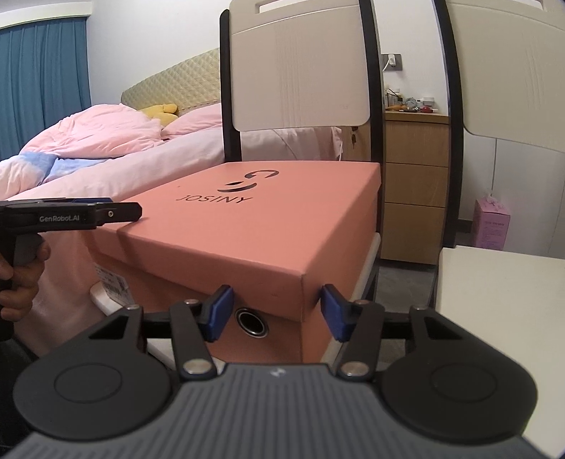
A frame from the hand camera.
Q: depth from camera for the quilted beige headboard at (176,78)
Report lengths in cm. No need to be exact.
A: 145 cm, roughly.
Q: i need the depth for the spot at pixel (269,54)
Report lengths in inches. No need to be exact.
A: Roughly 17 in from the viewpoint.
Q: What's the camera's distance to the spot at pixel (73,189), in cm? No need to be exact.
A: Maybe 33 cm.
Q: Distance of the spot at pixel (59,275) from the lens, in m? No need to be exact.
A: 0.28 m.
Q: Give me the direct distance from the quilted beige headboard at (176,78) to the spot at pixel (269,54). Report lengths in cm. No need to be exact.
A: It comes to 137 cm.
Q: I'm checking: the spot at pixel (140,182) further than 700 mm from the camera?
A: No
